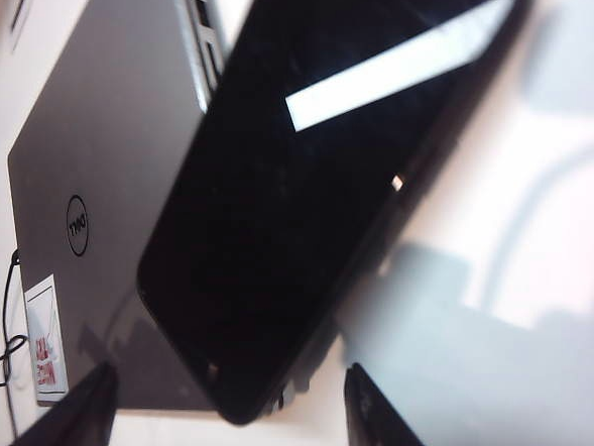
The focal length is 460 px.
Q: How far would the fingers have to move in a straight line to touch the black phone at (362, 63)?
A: 86 mm from the fingertips.
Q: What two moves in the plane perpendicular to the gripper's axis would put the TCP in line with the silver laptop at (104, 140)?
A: It's 92 mm left and 24 mm down in the gripper's frame.
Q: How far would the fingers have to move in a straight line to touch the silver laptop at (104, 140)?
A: 200 mm from the fingertips.
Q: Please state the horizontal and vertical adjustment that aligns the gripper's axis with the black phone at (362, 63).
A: To line the gripper up with the black phone at (362, 63) in its own frame, it should move 31 mm right and 49 mm up.
